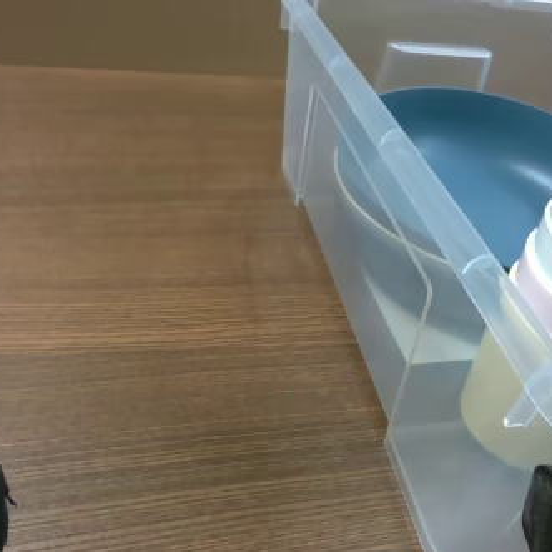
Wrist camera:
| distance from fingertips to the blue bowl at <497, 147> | 39 centimeters. |
